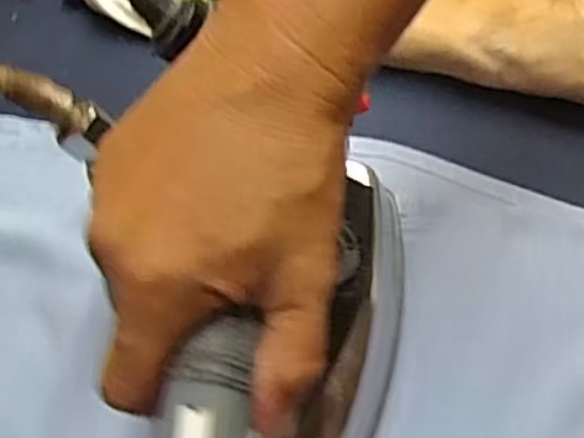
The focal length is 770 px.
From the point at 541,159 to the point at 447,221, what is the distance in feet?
0.21

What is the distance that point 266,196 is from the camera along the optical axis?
0.692 feet

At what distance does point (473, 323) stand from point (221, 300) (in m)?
0.17

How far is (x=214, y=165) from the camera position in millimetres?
211

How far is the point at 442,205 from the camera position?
0.39m

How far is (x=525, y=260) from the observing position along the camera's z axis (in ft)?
1.21

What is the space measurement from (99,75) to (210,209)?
0.910 ft

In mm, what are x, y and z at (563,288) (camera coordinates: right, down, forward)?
(124, 31, 358)

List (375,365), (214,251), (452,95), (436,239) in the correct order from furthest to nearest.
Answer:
(452,95) → (436,239) → (375,365) → (214,251)

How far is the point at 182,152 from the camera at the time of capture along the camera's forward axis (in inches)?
8.44

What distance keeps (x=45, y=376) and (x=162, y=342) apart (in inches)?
6.17

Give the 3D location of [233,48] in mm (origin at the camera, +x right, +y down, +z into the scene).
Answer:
(-17, -49, 218)

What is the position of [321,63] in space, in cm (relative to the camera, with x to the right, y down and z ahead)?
(0.8, -4.3, 21.3)

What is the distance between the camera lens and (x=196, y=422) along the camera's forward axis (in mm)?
214

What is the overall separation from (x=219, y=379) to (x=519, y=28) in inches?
11.18

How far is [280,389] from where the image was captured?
218mm

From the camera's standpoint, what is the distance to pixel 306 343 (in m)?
0.22

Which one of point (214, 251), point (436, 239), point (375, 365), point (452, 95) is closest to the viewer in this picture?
point (214, 251)

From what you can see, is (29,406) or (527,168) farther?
(527,168)

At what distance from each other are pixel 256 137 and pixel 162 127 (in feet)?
0.10

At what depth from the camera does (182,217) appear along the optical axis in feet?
0.68

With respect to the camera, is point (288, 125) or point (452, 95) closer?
point (288, 125)

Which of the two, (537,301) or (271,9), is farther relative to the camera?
(537,301)
